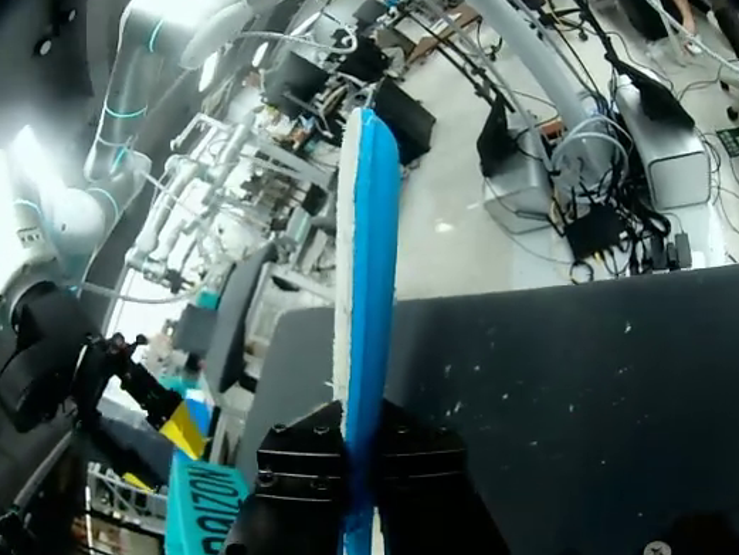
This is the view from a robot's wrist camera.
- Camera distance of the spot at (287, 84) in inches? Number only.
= 70.9
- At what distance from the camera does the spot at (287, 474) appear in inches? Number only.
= 2.6
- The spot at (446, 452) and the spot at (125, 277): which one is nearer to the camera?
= spot at (446, 452)
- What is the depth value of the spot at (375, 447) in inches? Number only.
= 3.1
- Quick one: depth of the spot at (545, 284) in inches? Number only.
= 33.6
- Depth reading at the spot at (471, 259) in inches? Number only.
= 50.6
